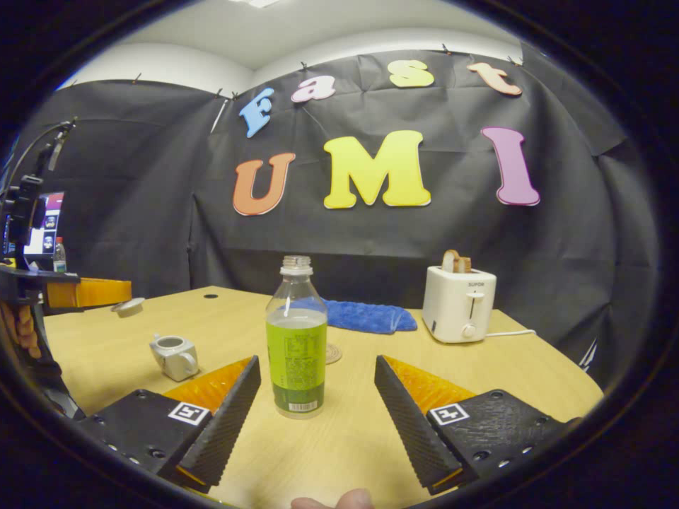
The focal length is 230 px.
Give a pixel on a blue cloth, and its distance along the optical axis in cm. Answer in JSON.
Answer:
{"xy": [370, 317], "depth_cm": 56.4}

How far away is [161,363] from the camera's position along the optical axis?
207 mm

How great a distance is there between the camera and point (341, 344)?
1.436 ft

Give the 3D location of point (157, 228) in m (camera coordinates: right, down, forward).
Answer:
(-0.892, -0.154, 0.849)

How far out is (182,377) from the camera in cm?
22.1

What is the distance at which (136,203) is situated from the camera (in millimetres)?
744

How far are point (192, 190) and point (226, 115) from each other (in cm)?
65.6

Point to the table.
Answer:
(503, 368)

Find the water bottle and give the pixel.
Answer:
(296, 339)

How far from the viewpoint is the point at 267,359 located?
1.139 ft

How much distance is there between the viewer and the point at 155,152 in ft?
2.609

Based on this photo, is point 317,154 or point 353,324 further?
point 317,154

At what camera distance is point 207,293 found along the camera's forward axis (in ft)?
2.674

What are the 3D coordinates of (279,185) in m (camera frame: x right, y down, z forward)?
(-0.237, -0.319, 0.858)

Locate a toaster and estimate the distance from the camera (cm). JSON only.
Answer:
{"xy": [460, 304], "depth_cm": 39.8}

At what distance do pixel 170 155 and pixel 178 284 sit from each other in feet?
2.708

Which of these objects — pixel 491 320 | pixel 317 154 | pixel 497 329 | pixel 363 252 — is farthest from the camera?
pixel 317 154

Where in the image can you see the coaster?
(330, 353)

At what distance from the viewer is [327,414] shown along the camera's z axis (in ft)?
0.695

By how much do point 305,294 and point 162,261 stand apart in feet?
3.549

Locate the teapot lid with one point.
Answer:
[127, 307]

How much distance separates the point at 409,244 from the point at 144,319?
0.809 metres

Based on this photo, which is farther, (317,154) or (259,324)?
(317,154)
